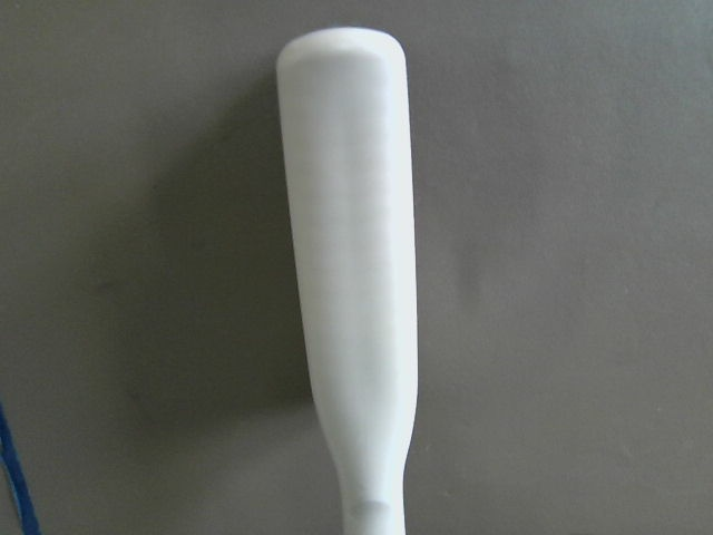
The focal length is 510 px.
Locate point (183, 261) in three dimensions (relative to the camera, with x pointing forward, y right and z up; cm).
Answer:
(23.2, -7.9, 0.2)

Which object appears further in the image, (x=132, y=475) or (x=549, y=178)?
(x=132, y=475)

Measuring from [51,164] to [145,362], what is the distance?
9.8 centimetres

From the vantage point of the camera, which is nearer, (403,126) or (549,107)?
(403,126)

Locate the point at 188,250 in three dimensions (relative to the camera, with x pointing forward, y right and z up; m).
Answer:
(0.230, -0.076, 0.007)

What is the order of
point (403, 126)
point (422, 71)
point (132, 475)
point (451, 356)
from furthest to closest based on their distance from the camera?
point (132, 475) → point (451, 356) → point (422, 71) → point (403, 126)

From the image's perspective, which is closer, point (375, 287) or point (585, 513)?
point (375, 287)

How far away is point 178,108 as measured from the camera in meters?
0.213

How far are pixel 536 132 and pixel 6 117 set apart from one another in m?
0.221

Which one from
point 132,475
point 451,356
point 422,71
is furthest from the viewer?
point 132,475

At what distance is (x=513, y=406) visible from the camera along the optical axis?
0.250m

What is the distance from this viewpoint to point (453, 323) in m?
0.238

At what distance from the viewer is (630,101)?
0.683 feet

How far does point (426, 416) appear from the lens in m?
0.253

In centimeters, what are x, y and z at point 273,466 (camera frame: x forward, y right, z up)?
(26.3, -4.3, -10.2)

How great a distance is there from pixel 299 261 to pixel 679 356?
7.38 inches

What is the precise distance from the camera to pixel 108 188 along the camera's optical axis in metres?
0.223

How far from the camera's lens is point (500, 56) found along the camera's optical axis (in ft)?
0.670

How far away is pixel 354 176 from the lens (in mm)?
159

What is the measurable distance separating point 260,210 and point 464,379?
0.124 m

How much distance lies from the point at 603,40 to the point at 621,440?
0.609ft

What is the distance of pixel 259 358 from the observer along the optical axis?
0.806 ft

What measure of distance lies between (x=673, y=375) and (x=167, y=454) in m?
0.251
